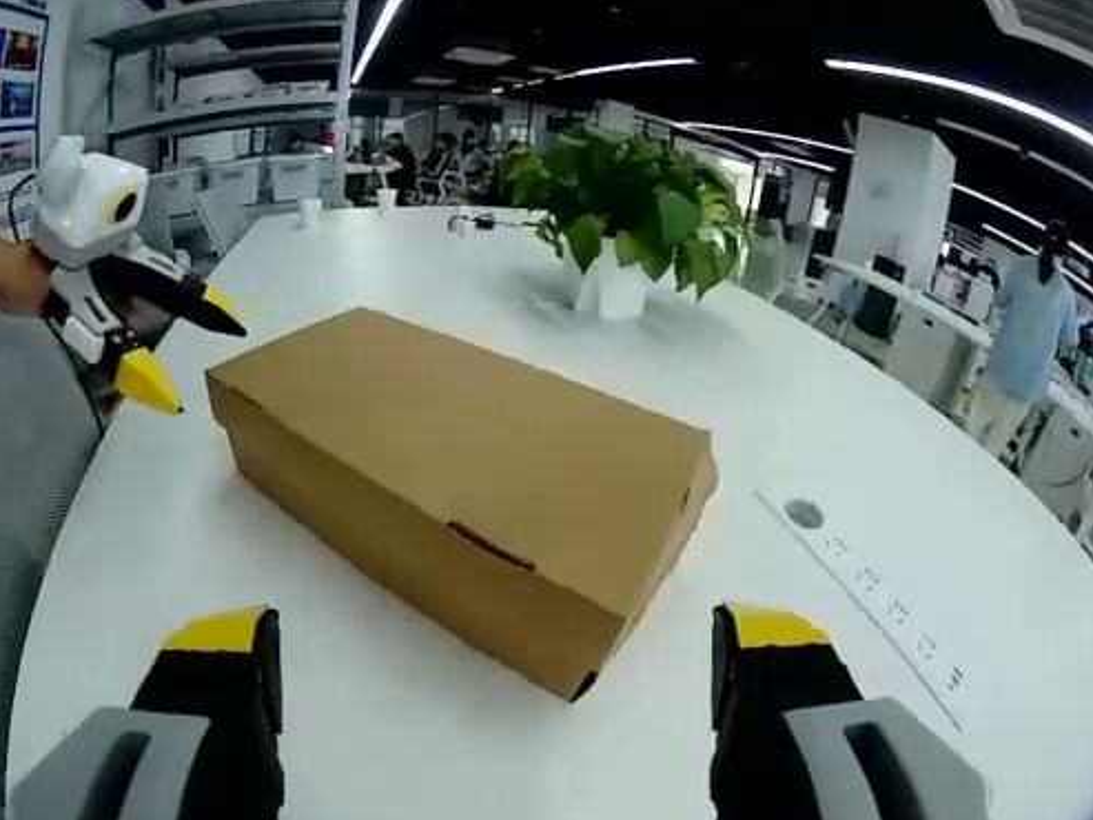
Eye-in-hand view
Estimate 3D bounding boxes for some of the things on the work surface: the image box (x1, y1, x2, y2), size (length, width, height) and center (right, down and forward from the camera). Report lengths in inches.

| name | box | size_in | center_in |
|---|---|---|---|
| brown cardboard box | [206, 308, 716, 700] | [11.3, 5.6, 3.7] | [-2.5, 1.6, 10.9] |

